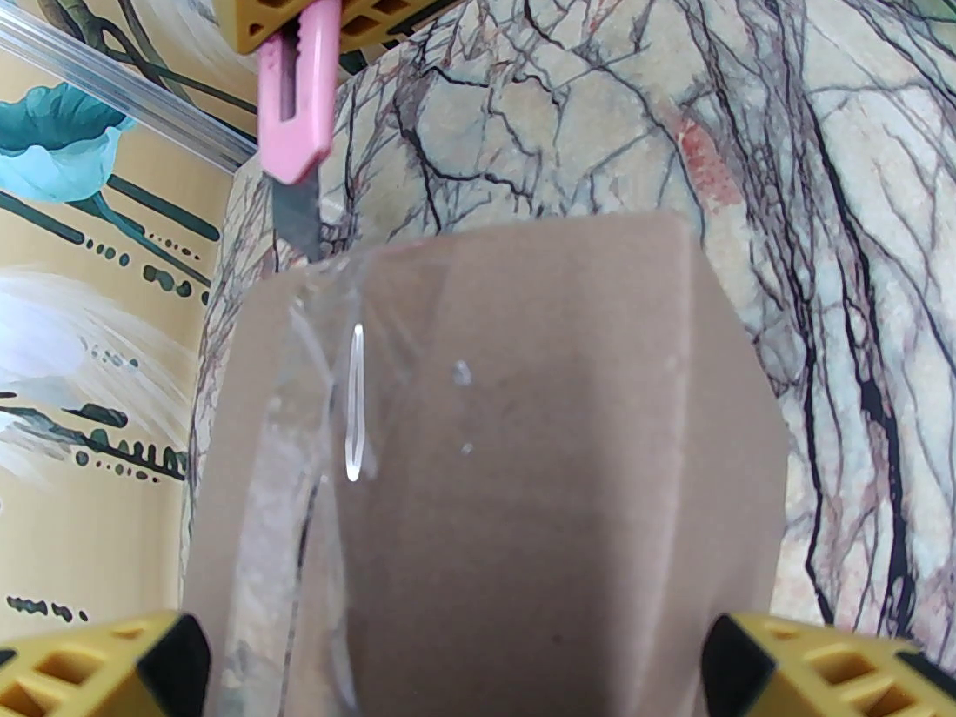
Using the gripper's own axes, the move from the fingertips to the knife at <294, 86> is three centimetres to the left, nine centimetres up and ten centimetres forward.
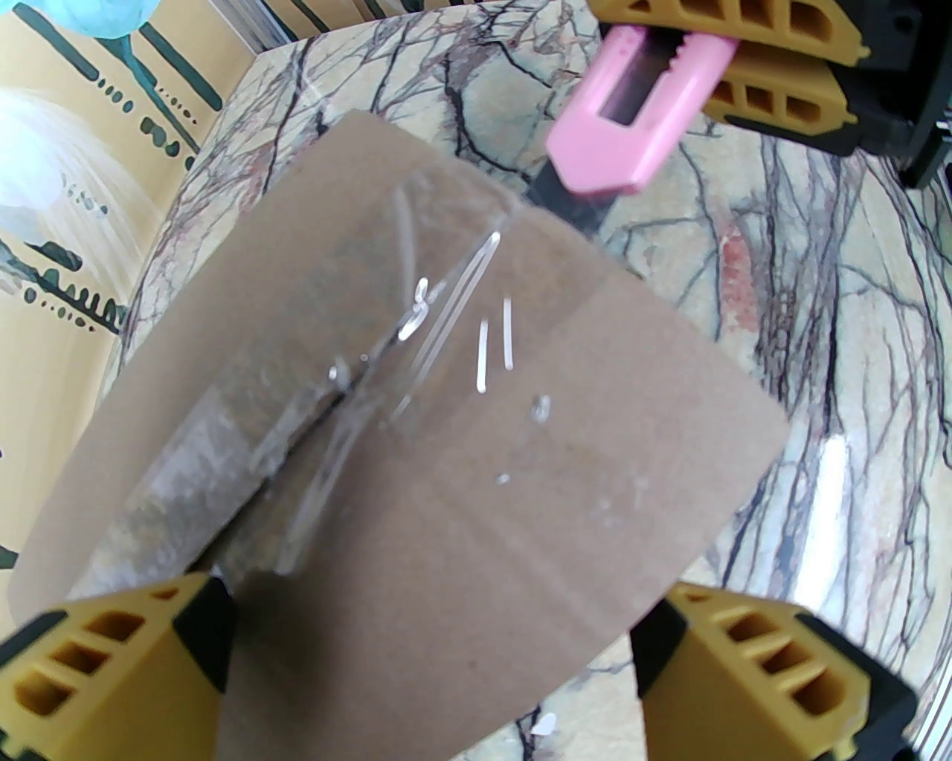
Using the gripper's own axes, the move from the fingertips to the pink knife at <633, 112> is five centimetres to the right, nine centimetres up and four centimetres forward.
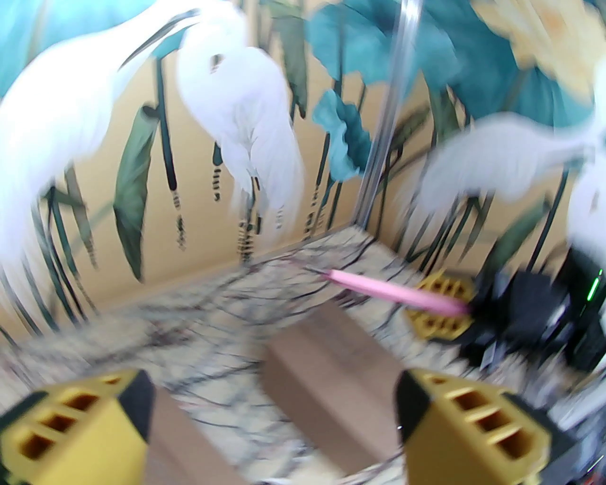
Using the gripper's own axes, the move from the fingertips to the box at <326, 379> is eight centimetres to the right, twenty-four centimetres down and seventeen centimetres forward.
